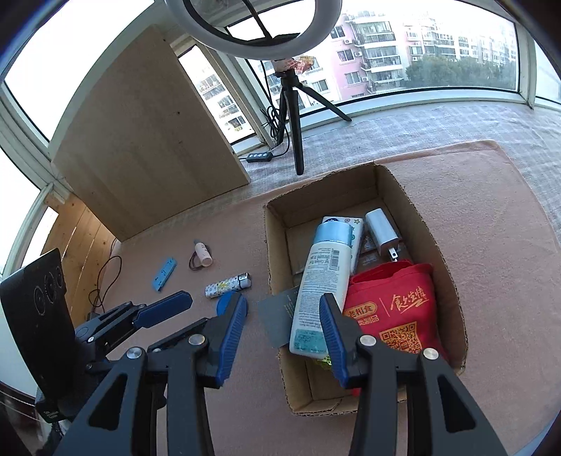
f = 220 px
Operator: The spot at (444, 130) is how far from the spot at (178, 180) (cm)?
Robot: Roughly 58.0 cm.
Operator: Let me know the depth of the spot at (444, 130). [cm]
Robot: Roughly 29.9 cm.
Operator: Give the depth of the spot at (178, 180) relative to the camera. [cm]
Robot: Roughly 43.2 cm.
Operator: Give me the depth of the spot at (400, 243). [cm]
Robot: Roughly 24.2 cm.
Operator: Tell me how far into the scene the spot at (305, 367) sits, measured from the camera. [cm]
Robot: Roughly 21.4 cm.
